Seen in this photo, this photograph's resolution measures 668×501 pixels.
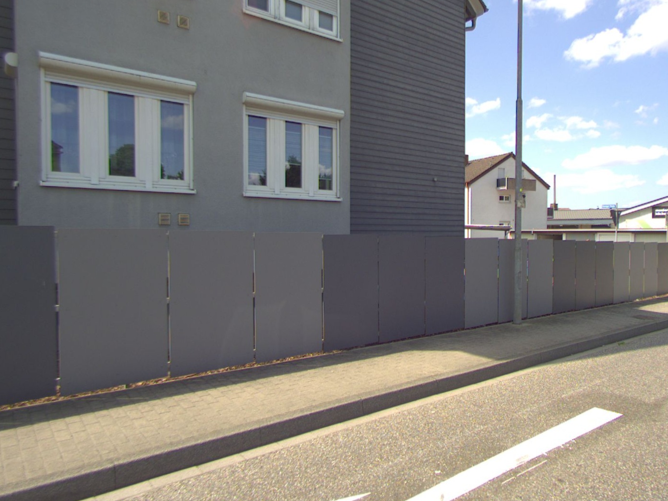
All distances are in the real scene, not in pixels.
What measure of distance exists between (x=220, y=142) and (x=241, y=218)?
109 cm

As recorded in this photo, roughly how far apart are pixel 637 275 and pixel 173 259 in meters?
11.1

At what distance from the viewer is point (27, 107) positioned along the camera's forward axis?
19.0ft

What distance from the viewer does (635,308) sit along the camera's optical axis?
380 inches

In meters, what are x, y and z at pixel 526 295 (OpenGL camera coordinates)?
(3.50, -0.79, -8.33)

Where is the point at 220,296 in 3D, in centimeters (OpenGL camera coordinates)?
(-117, -46, -512)

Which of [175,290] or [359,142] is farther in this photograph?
[359,142]

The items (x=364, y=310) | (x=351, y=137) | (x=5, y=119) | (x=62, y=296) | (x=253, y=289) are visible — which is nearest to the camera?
(x=62, y=296)

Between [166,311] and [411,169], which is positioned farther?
[411,169]

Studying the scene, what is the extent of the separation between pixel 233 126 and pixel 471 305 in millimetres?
4534

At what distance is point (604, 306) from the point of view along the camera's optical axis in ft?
32.2

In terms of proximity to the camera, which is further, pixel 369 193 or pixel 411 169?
pixel 411 169

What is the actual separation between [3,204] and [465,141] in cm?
939

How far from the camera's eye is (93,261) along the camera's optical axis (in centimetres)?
446

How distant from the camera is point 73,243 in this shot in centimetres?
436

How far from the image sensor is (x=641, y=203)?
46881 millimetres

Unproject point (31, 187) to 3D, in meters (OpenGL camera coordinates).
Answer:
(-3.49, 0.70, -5.84)

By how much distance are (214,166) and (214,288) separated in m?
2.50

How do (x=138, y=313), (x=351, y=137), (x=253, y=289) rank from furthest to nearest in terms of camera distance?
(x=351, y=137) → (x=253, y=289) → (x=138, y=313)

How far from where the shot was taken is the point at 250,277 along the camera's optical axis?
209 inches

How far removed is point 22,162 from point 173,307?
2.68m

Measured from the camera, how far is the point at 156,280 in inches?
187

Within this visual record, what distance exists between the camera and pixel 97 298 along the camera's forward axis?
447 centimetres
